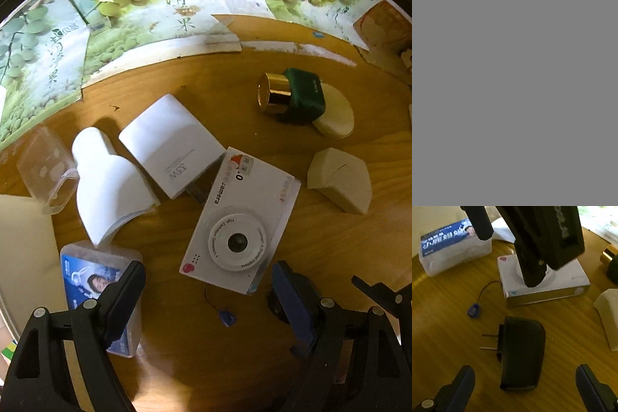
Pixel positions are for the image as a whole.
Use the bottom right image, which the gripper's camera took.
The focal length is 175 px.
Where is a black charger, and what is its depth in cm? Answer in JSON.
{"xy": [522, 353], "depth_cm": 12.9}
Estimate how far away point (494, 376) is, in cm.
14.2
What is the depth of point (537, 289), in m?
0.160
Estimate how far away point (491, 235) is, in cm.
15.9
